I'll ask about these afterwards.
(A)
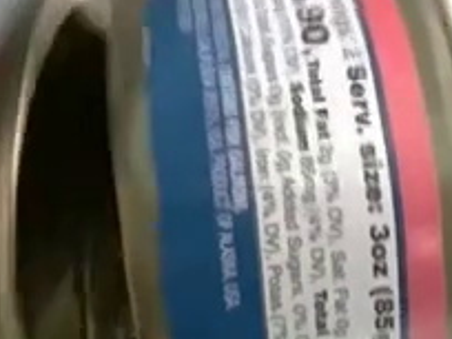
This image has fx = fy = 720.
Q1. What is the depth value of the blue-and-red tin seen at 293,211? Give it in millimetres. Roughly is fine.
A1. 86

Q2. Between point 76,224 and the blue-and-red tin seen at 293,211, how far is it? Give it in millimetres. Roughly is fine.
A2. 35

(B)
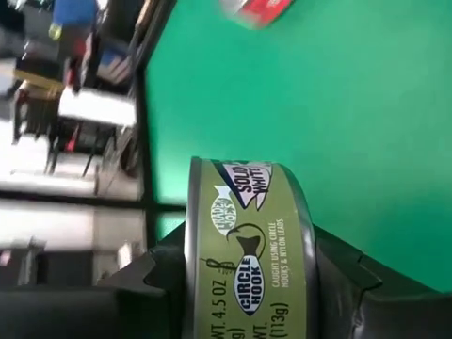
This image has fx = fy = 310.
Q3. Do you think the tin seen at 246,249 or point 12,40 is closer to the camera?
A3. tin seen at 246,249

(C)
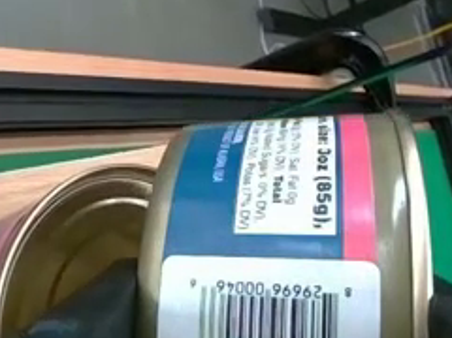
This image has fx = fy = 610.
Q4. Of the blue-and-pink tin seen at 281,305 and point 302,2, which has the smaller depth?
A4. blue-and-pink tin seen at 281,305

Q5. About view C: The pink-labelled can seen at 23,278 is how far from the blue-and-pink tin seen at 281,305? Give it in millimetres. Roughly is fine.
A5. 69

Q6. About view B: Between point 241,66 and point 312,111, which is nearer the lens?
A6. point 312,111

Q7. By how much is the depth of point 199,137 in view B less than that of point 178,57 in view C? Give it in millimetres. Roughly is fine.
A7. 1280

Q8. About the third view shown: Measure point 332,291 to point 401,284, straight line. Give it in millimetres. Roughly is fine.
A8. 10

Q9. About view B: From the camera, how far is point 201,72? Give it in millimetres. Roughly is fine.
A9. 343

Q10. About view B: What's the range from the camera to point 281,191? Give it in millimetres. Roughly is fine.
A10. 85

